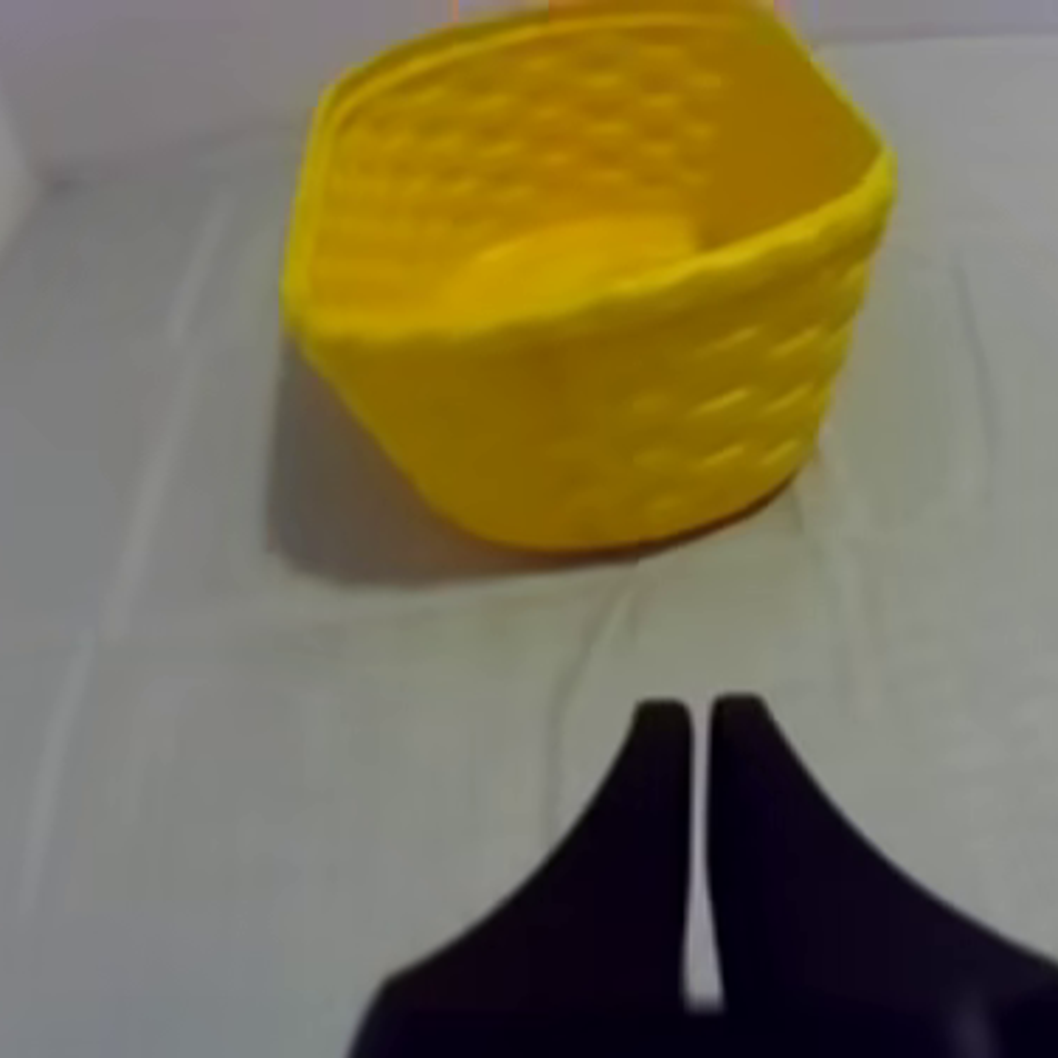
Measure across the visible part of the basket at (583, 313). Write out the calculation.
Physical size ≈ 17.5 cm
Edges: (282, 277), (868, 277)
Size in the image = 868 - 282 = 586 px
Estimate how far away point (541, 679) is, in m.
0.332
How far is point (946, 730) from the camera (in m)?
0.309
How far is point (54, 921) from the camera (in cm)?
28.1
